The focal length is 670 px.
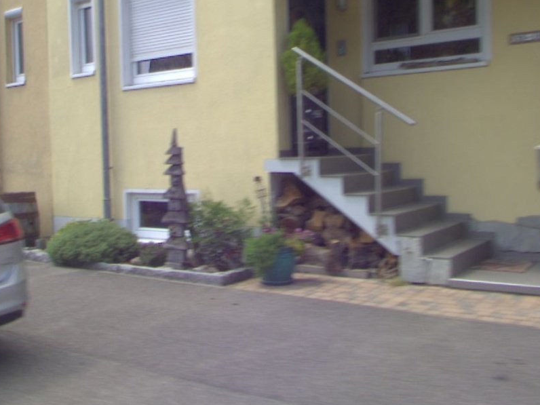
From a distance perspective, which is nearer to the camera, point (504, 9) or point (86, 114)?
point (504, 9)

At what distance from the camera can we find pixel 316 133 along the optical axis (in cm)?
707

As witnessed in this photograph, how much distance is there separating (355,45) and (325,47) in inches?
15.7

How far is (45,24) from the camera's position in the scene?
9.35m

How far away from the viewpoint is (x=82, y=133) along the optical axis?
9109 mm

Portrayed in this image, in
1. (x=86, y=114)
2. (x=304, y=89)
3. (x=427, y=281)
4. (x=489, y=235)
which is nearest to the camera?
(x=427, y=281)

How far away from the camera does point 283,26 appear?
7.47 metres

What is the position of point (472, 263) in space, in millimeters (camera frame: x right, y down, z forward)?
(2029, 589, 7117)

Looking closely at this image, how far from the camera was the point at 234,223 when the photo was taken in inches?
298

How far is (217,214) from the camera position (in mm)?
7386

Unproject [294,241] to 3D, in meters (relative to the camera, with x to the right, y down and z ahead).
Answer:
(0.24, 0.38, 6.90)

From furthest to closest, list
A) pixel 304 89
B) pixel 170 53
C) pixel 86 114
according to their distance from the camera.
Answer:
pixel 86 114 → pixel 170 53 → pixel 304 89

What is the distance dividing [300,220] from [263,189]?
0.53m

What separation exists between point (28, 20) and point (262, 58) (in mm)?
4255

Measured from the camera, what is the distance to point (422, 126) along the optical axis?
8.05 m

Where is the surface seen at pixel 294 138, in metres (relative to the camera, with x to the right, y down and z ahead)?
(0.27, -0.73, 7.96)

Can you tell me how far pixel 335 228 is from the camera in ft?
24.5

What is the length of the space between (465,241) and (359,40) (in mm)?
2655

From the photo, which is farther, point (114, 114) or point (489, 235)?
point (114, 114)

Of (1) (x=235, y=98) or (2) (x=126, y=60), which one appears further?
(2) (x=126, y=60)

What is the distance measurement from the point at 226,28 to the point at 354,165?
6.99 feet

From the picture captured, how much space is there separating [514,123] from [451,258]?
179 cm

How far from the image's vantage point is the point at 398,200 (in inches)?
301
